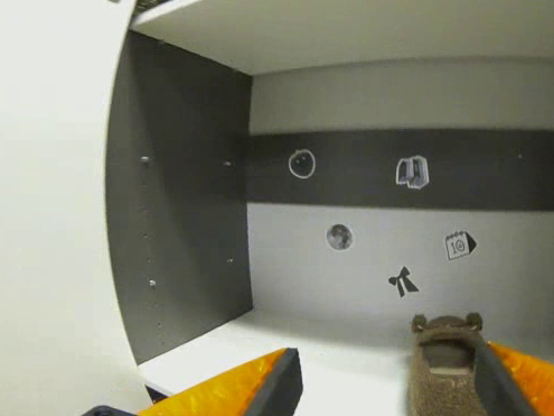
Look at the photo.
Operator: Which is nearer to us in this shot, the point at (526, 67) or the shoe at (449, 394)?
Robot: the shoe at (449, 394)
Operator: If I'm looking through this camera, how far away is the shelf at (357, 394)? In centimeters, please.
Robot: 33.1 cm
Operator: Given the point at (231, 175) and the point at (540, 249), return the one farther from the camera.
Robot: the point at (231, 175)
